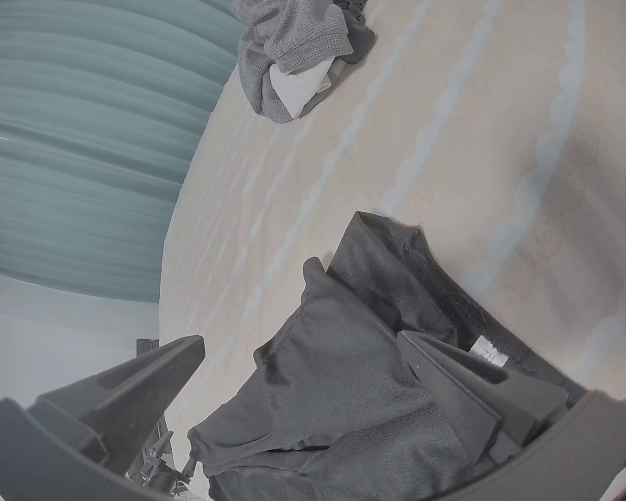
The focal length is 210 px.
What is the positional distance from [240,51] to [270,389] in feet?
1.507

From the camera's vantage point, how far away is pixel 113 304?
1.756 meters

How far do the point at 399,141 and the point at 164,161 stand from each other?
162.9cm

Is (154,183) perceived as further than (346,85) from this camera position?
Yes

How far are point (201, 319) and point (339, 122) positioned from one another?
1.444 feet

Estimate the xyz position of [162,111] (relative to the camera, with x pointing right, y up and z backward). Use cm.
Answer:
(-94.1, 86.8, -97.1)

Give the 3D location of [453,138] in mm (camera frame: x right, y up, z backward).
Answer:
(94, 71, -115)

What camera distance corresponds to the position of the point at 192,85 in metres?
0.951

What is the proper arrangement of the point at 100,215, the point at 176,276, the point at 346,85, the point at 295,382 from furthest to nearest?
1. the point at 100,215
2. the point at 176,276
3. the point at 346,85
4. the point at 295,382

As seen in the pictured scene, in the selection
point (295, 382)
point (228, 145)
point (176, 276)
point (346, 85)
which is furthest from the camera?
point (176, 276)

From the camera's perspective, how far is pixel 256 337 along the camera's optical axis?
245 mm

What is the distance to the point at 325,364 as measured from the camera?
0.150 metres

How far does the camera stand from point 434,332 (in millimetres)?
104

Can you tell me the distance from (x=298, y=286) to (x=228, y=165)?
0.379 meters

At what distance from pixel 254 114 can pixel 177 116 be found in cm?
115.5

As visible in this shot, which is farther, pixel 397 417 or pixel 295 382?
pixel 295 382

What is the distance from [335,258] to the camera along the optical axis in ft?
0.517

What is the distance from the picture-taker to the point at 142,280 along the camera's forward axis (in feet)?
6.011

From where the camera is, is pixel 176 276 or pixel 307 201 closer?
pixel 307 201

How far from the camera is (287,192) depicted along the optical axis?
0.243 metres

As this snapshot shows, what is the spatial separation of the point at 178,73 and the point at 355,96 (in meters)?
1.402

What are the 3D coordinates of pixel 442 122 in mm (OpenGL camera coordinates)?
(92, 86, -120)

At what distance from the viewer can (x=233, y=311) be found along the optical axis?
0.976 ft
